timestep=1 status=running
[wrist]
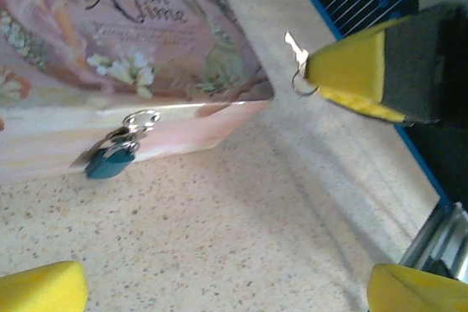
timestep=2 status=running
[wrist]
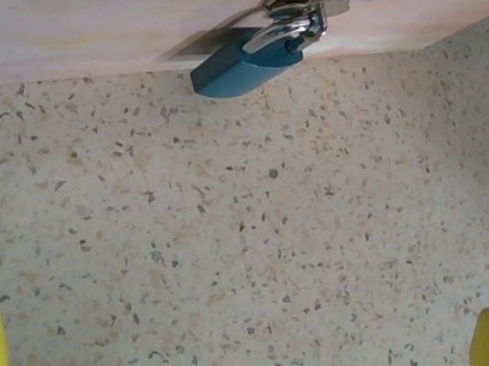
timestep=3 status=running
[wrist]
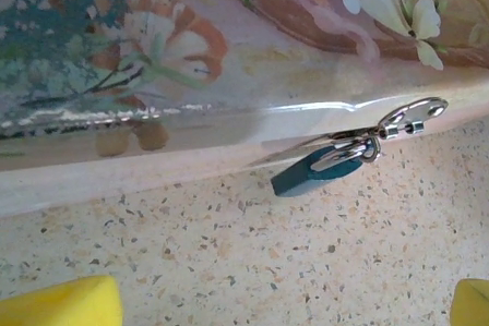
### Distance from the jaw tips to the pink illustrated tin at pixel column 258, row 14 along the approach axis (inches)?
0.8

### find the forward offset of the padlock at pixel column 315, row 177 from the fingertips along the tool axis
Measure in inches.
1.9

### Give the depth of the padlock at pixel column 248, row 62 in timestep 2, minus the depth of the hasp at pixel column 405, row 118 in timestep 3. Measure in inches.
1.4

